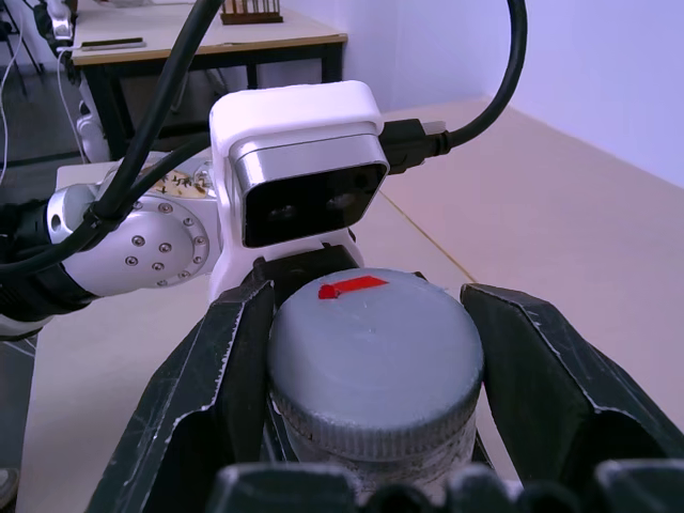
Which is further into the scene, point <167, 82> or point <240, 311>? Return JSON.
{"answer": "point <167, 82>"}
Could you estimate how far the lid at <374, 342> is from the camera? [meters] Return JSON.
{"answer_m": 0.089}
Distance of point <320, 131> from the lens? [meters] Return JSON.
{"answer_m": 0.116}
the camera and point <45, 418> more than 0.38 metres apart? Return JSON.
{"answer": false}
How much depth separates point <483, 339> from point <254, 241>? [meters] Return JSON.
{"answer_m": 0.045}
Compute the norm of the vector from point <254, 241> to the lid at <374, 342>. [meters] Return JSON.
{"answer_m": 0.064}
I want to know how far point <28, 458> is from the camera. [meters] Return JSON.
{"answer_m": 0.273}
